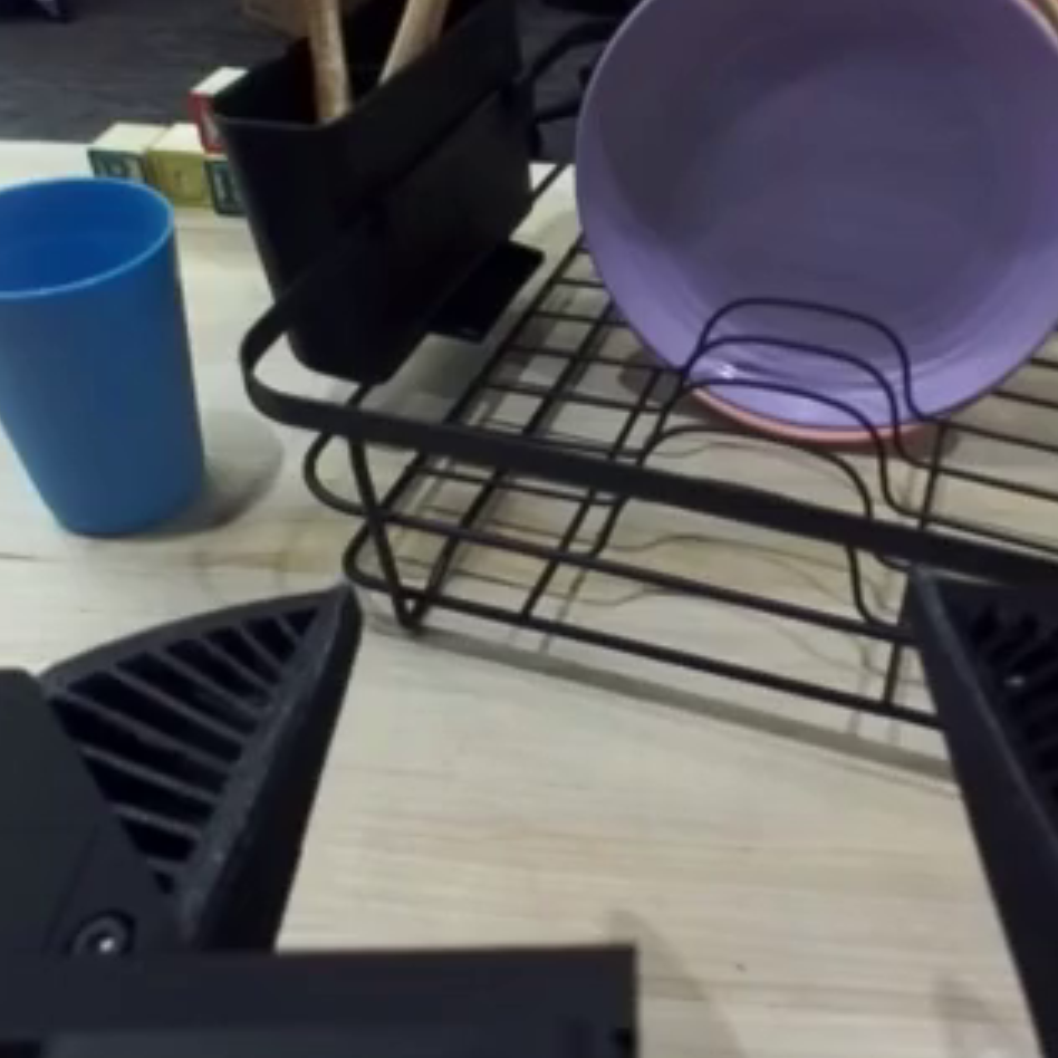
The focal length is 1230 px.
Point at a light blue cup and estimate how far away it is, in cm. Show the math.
Pixel: (48, 259)
Edge pixels: (35, 182), (82, 530)
Size in pixels = sqrt((82 - 35)^2 + (530 - 182)^2) = 351 px
Real size ≈ 11.6 cm
Depth = focal length * real size / size in pixels = 1230 * 11.6 / 351 = 40.6 cm
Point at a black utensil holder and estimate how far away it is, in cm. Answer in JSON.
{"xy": [383, 189], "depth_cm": 40.7}
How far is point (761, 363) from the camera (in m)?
0.459
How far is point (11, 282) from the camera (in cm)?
40.7
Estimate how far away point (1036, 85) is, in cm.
37.3
